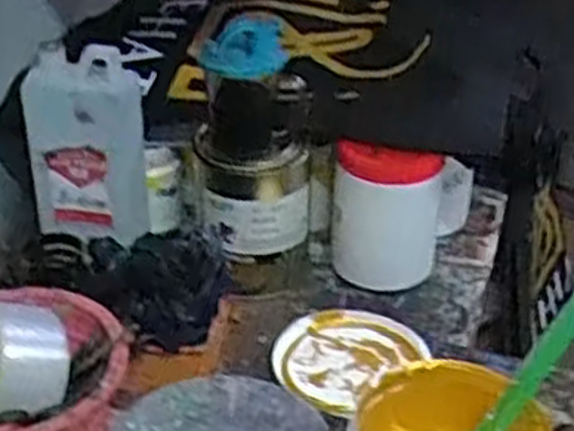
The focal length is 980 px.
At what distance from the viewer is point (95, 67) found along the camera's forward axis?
2.951 feet

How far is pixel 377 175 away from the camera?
897mm

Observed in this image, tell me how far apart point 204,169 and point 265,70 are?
11.2 centimetres

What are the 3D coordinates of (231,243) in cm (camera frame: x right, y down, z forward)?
(-5.1, 2.6, 91.0)

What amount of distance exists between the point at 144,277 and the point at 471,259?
0.38m

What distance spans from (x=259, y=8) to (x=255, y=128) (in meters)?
0.33

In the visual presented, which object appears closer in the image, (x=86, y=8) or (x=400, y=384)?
(x=400, y=384)

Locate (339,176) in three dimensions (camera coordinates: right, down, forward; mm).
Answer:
(50, -36, 924)

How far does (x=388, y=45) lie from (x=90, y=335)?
21.64 inches

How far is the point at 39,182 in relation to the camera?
0.94 m

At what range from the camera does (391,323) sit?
0.88 metres

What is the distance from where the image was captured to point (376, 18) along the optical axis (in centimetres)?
110.3

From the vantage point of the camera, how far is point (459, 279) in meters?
0.98

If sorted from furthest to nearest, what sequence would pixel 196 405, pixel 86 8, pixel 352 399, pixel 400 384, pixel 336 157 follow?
pixel 86 8, pixel 336 157, pixel 352 399, pixel 196 405, pixel 400 384

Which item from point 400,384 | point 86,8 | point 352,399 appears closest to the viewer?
point 400,384

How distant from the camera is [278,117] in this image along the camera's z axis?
2.802 ft

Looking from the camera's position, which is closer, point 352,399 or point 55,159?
point 352,399

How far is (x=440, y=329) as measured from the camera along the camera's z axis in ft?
3.05

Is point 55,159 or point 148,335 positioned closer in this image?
point 148,335

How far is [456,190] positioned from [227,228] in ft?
0.82

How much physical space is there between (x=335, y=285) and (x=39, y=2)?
43.4cm

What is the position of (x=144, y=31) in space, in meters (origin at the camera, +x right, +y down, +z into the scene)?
(-0.156, -0.201, 1.069)

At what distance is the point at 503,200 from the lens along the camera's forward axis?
109.8 cm
